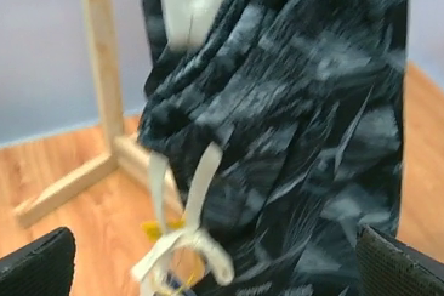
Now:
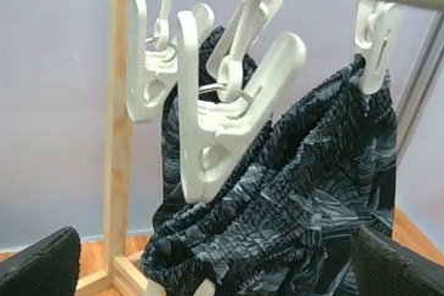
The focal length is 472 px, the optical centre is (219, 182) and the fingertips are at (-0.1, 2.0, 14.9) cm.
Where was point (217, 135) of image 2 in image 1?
out of view
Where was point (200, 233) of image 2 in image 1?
[198, 94]
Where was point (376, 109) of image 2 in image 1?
out of view
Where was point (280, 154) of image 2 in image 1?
out of view
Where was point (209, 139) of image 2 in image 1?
out of view
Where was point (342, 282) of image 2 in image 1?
[354, 132]
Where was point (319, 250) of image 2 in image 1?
[329, 100]
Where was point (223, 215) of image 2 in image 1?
[222, 69]
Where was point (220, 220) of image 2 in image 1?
[218, 75]
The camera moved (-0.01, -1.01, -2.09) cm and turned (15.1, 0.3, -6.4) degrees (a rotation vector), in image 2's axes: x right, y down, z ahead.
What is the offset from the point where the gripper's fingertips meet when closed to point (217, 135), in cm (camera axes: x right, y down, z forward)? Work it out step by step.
In image 1: out of view, so can't triangulate
Depth ≈ 16.2 cm
Right of the camera = (x − centre x) × depth ÷ focal length = (217 − 219) × 16.2 ÷ 472 = -0.1 cm
Down from the camera = (y − centre y) × depth ÷ focal length = (135 − 182) × 16.2 ÷ 472 = -1.6 cm
Offset = (right, down, depth) − fingertips = (-0.1, -1.6, 16.2) − (-0.1, 2.0, 14.9) = (0.0, -3.6, 1.3) cm
Would the fingertips close on that exact spot? no
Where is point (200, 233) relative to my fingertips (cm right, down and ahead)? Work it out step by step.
In image 1: (198, 94)
Lens distortion: small
Corrected for the turn = (198, 94) rotated by (-15.1, -0.3, 6.4) degrees = (199, 217)
Shift in y = 217 − 233 = -16 px
Pixels from centre = 217 − 182 = 35 px
Depth = (focal length × move down − pixels from centre × move ahead) ÷ shift = (472 × (-1.01) − 35 × (-2.09)) ÷ (-16) = (-476.72 − (-73.15)) ÷ (-16) = -403.57 ÷ (-16) = 25.2 cm
Right of the camera = (x − centre x) × depth ÷ focal length = (200 − 219) × 25.2 ÷ 472 = -1.0 cm
Down from the camera = (y − centre y) × depth ÷ focal length = (233 − 182) × 25.2 ÷ 472 = 2.7 cm
Offset = (right, down, depth) − fingertips = (-1.0, 2.7, 25.2) − (-0.1, 2.0, 14.9) = (-0.9, 0.7, 10.3) cm
Would the fingertips close on that exact spot? no
